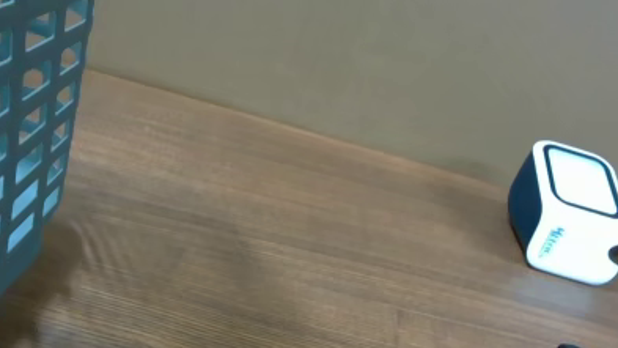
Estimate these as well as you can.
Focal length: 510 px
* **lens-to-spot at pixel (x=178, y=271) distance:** 14 inches
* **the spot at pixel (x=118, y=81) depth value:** 24 inches
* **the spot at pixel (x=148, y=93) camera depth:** 23 inches
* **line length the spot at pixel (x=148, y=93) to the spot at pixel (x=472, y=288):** 16 inches
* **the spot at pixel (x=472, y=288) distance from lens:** 17 inches
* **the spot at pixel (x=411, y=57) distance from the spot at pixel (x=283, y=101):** 6 inches
